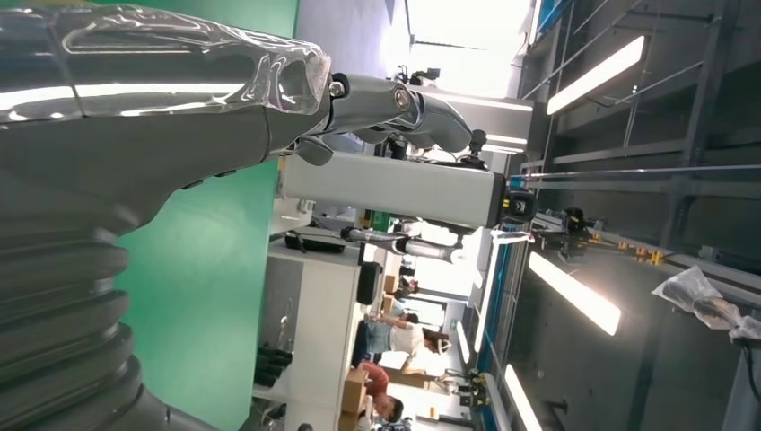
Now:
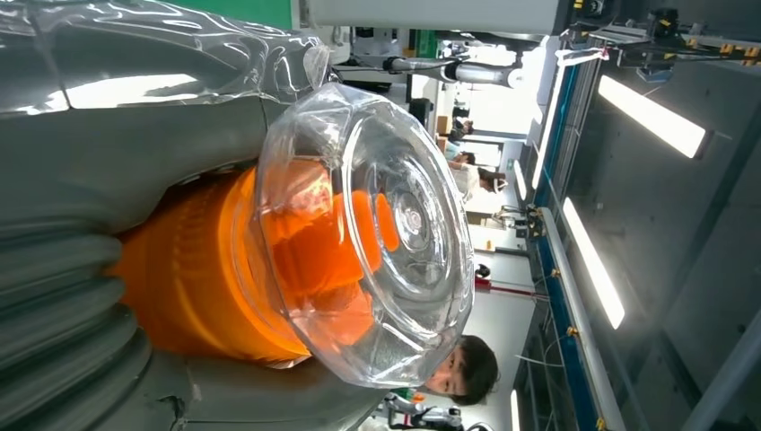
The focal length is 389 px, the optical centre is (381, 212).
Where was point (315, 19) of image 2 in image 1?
[286, 192]
